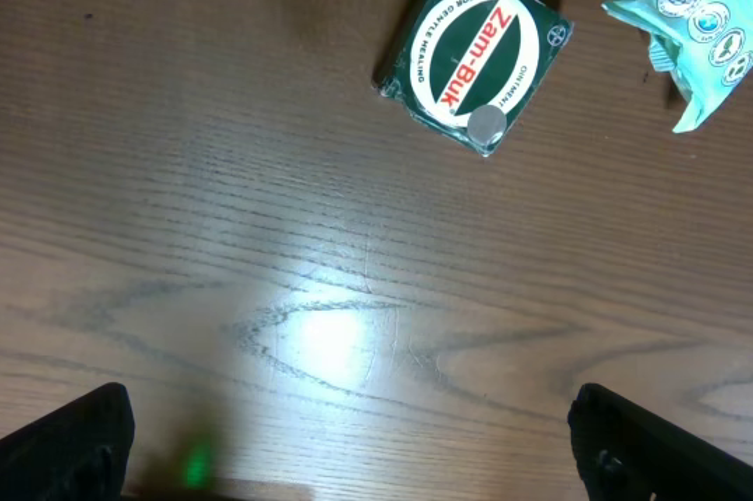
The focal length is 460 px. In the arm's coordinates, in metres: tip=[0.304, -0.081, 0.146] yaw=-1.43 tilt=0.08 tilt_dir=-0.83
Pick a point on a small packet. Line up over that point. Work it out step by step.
Small packet: at (713, 32)
Spot straight below the gripper: (327, 194)
Offset right in the image: about 0.147 m
Offset up in the image: about 0.078 m
Image right, in the arm's axes = (cos(yaw), sin(yaw)) = (cos(-1.43), sin(-1.43)) = (0.140, -0.990)
Image up, in the arm's axes = (-sin(yaw), cos(yaw)) = (0.990, 0.140)
Move = offset right * image right + offset up * image up = 0.147 * (0.140, -0.990) + 0.078 * (0.990, 0.140) = (0.098, -0.135) m
New position = tip + move = (0.304, -0.081) + (0.098, -0.135) = (0.402, -0.216) m
Length of the move = sqrt(0.098^2 + (-0.135)^2) = 0.167 m
Lined up already (within 0.02 m)? 0.167 >= 0.02, so no
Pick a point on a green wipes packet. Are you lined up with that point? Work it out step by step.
Green wipes packet: at (479, 45)
Spot straight below the gripper: (327, 194)
Offset right in the image: about 0.059 m
Offset up in the image: about 0.072 m
Image right, in the arm's axes = (cos(yaw), sin(yaw)) = (cos(-1.43), sin(-1.43)) = (0.140, -0.990)
Image up, in the arm's axes = (-sin(yaw), cos(yaw)) = (0.990, 0.140)
Move = offset right * image right + offset up * image up = 0.059 * (0.140, -0.990) + 0.072 * (0.990, 0.140) = (0.080, -0.048) m
New position = tip + move = (0.304, -0.081) + (0.080, -0.048) = (0.384, -0.129) m
Length of the move = sqrt(0.080^2 + (-0.048)^2) = 0.093 m
Lined up (within 0.02 m)? 0.093 >= 0.02, so no
